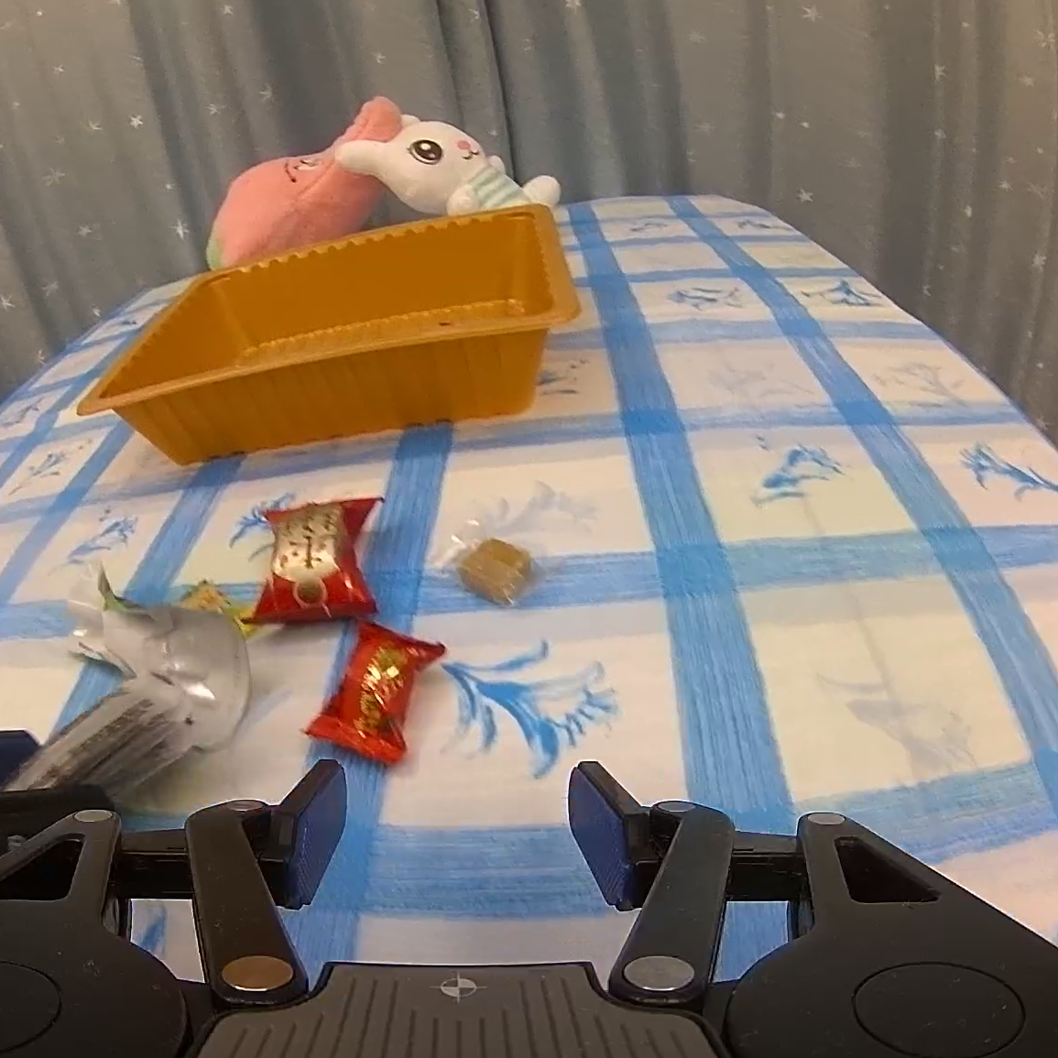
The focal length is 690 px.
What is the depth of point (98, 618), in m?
0.253
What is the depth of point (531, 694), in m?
0.213
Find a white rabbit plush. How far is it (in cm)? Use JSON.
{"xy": [436, 169], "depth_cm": 48.9}
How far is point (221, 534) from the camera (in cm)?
31.2
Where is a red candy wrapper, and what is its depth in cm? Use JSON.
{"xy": [365, 715], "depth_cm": 20.5}
